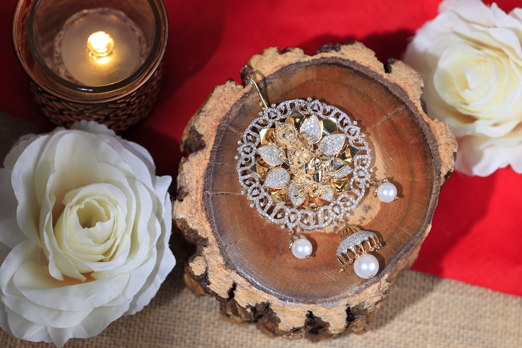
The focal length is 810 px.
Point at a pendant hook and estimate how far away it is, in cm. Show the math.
Location: (258, 92)
Opposite edges: (247, 72), (266, 108)
Size in the image = sqrt((266 - 247)^2 + (108 - 72)^2) = 41 px
Physical size: about 1.7 cm
Depth = focal length * physical size / size in the image = 810 * 1.7 / 41 = 33.6 cm
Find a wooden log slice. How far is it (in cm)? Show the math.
Location: (259, 243)
Opposite edges: (230, 316), (393, 61)
Size in the image = sqrt((393 - 230)^2 + (316 - 61)^2) = 303 px
Physical size: about 12.6 cm
Depth = focal length * physical size / size in the image = 810 * 12.6 / 303 = 33.7 cm
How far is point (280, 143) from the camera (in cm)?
34.4
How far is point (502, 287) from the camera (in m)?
0.404
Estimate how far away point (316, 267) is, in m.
0.336
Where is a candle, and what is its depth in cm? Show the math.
Location: (98, 47)
Opposite edges: (52, 56), (143, 39)
Size in the image = sqrt((143 - 52)^2 + (56 - 39)^2) = 93 px
Physical size: about 4.3 cm
Depth = focal length * physical size / size in the image = 810 * 4.3 / 93 = 37.5 cm
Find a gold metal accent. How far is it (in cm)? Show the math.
Location: (356, 244)
Opposite edges: (337, 260), (372, 232)
Size in the image = sqrt((372 - 337)^2 + (260 - 232)^2) = 45 px
Physical size: about 1.9 cm
Depth = focal length * physical size / size in the image = 810 * 1.9 / 45 = 34.2 cm
